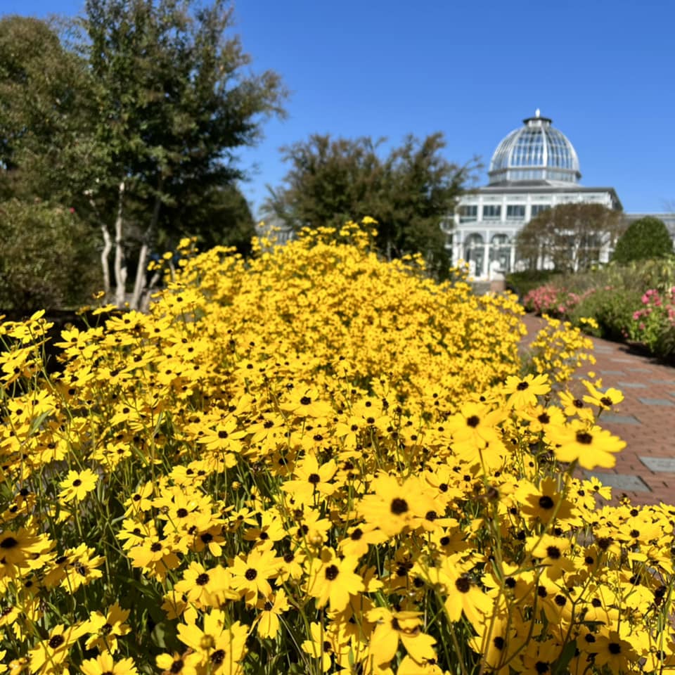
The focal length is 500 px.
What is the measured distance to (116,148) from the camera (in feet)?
39.3

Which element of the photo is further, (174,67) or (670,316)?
(174,67)

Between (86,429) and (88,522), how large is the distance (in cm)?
38

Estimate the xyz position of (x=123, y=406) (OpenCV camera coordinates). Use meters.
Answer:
(-0.91, 0.29, 2.10)

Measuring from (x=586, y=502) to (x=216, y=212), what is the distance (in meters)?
16.8

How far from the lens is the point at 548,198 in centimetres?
5822

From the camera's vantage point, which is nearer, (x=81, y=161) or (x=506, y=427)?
(x=506, y=427)

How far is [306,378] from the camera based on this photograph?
290cm

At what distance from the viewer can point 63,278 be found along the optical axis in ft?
34.3

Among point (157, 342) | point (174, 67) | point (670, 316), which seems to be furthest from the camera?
point (174, 67)

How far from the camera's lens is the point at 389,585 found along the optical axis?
1167mm

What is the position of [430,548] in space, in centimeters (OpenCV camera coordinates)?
(19, 43, 101)

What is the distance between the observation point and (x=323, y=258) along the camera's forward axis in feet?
20.4

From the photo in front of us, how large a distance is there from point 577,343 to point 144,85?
39.1 ft

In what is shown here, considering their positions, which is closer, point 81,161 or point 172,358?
point 172,358

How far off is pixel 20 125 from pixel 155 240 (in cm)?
545

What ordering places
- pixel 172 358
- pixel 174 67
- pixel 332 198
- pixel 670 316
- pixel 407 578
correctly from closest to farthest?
pixel 407 578, pixel 172 358, pixel 670 316, pixel 174 67, pixel 332 198

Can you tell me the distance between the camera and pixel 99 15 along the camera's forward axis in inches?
462

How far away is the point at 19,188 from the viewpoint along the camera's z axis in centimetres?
1545

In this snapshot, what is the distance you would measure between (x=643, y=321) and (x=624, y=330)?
92cm

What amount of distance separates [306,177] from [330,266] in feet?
38.0

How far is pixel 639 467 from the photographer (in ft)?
14.5

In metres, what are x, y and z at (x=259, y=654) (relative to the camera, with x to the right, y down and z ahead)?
(-0.23, 0.94, 1.47)
